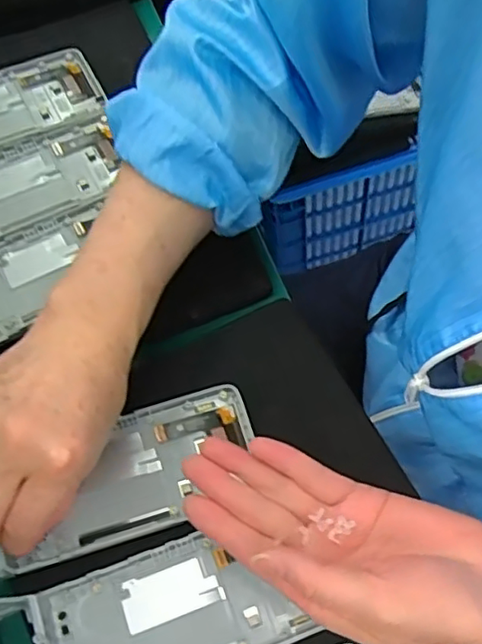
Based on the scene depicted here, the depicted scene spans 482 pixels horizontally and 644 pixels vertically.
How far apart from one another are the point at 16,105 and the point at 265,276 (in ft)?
0.832

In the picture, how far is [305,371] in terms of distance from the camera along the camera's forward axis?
1.388ft

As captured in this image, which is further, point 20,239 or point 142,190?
point 20,239

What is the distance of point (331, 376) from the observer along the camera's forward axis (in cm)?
41.7

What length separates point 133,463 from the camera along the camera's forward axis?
385 millimetres

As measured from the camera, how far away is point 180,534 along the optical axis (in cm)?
35.7

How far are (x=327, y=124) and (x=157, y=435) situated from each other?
243 millimetres

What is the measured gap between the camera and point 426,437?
1.573 feet

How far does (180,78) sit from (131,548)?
0.930 feet

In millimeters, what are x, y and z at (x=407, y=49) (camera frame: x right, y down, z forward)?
(100, -157, 386)

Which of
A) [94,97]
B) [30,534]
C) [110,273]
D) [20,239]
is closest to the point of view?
[30,534]

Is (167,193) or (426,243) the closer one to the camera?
(426,243)

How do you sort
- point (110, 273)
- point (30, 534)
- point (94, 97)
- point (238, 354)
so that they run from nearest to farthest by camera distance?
point (30, 534) < point (110, 273) < point (238, 354) < point (94, 97)

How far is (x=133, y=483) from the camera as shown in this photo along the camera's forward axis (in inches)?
14.87

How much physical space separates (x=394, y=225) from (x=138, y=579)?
0.860 m

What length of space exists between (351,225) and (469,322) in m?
0.758

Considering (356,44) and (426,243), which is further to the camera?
(356,44)

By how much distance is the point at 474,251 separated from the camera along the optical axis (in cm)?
29.2

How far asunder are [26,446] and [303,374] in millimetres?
194

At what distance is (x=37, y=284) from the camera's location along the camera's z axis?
461 mm

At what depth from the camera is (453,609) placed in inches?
9.88

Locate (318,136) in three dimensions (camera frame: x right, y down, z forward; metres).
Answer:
(0.056, -0.124, 0.448)

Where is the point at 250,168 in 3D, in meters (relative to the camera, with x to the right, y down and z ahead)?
(0.008, -0.096, 0.419)
